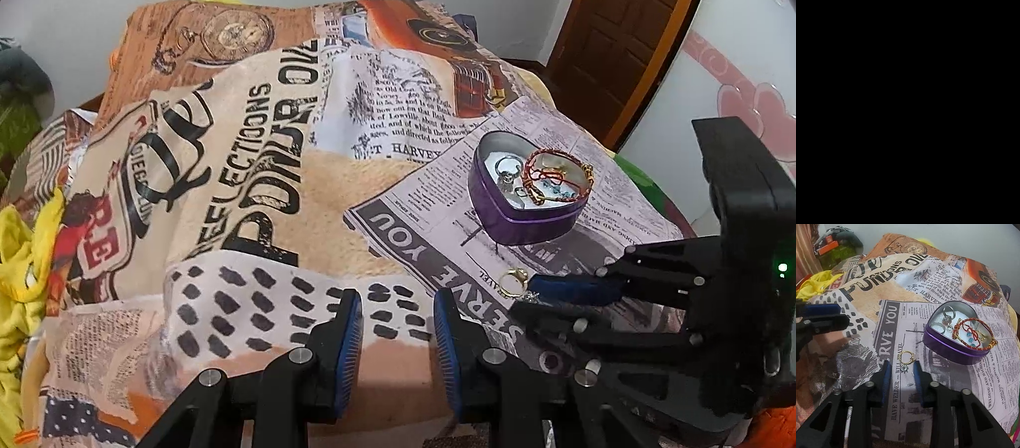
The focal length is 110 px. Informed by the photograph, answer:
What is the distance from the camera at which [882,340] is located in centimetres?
14.2

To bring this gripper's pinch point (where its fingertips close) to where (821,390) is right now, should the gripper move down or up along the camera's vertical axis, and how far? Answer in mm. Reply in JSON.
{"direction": "down", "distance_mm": 21}

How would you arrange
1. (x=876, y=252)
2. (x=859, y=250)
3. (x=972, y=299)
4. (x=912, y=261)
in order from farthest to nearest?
1. (x=859, y=250)
2. (x=876, y=252)
3. (x=912, y=261)
4. (x=972, y=299)

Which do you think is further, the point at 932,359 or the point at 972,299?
the point at 972,299

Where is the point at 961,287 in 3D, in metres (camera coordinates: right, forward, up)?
(0.132, 0.216, 0.118)

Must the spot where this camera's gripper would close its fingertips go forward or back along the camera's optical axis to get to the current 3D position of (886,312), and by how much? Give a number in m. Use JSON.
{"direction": "forward", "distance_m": 0.047}

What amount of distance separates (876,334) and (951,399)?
12.3 cm

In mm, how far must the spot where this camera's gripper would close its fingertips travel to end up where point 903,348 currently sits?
26

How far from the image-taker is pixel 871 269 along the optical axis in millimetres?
260

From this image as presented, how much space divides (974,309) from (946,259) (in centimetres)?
50.0

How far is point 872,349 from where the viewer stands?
13.1 centimetres

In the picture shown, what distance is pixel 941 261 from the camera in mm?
252

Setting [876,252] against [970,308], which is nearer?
[970,308]

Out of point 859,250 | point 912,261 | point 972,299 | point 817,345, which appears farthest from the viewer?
point 859,250

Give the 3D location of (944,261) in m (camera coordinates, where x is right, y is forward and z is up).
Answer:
(0.211, 0.457, 0.414)

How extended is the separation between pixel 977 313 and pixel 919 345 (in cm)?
15.3

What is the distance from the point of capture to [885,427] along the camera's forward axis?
0.07 m

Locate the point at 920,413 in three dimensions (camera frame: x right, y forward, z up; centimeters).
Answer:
(1.4, 8.9, -8.0)

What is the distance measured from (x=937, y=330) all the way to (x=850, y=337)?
0.368 feet

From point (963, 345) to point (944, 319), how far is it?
5.3 centimetres

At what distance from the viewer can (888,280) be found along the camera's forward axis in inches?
8.10

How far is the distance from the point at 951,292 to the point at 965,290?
1.83 inches

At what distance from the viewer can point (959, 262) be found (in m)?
0.46

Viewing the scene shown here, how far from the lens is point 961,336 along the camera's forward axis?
0.13 m

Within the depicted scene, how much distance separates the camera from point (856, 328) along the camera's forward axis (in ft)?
0.44

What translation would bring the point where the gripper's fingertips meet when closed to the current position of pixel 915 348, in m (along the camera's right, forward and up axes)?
(0.018, 0.013, 0.022)

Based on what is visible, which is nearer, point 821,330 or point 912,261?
point 821,330
